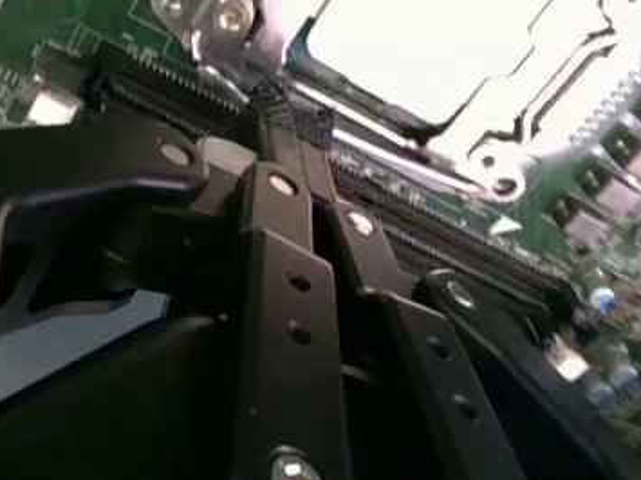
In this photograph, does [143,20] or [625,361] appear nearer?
[143,20]

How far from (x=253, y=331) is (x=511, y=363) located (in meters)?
0.047

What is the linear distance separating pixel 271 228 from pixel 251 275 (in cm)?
1.6

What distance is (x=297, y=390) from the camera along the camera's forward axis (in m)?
0.075

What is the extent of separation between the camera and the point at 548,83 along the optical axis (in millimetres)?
165

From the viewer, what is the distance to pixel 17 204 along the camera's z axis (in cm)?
8.2

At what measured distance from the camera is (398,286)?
115 mm

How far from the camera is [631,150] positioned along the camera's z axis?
180mm

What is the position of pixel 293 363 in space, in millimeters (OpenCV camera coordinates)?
(-3, 13, 78)

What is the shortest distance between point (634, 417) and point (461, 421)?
181mm

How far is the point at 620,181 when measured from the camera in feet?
0.598

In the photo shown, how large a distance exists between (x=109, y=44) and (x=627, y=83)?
0.119 meters

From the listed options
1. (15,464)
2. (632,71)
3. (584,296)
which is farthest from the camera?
(584,296)

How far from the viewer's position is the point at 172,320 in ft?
0.288

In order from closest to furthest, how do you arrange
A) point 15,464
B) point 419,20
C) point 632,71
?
point 15,464, point 419,20, point 632,71

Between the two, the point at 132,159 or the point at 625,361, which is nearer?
the point at 132,159

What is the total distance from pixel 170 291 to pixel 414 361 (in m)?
0.040

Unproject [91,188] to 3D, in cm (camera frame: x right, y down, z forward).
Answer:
(-3.1, -0.7, 9.3)

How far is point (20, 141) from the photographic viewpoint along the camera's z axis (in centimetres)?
9.2

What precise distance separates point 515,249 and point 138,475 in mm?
151

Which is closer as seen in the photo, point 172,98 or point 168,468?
point 168,468

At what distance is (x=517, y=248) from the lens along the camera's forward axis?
0.199 metres

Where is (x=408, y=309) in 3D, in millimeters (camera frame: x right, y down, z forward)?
(12, 9, 102)
